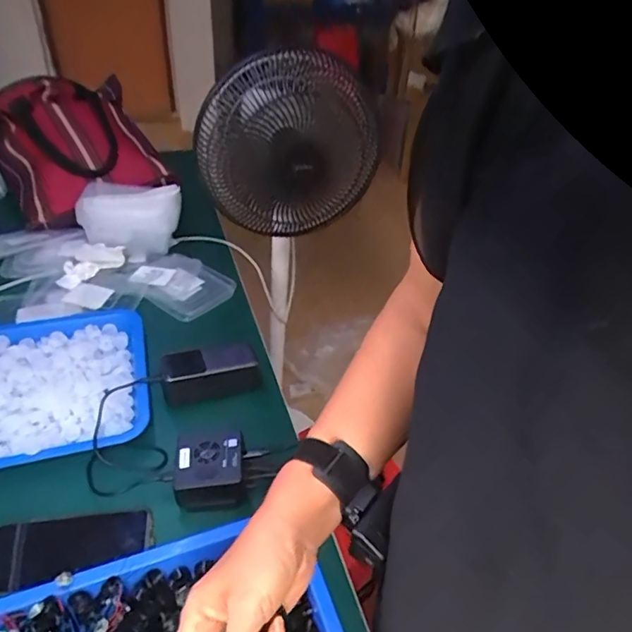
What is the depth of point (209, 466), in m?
0.573
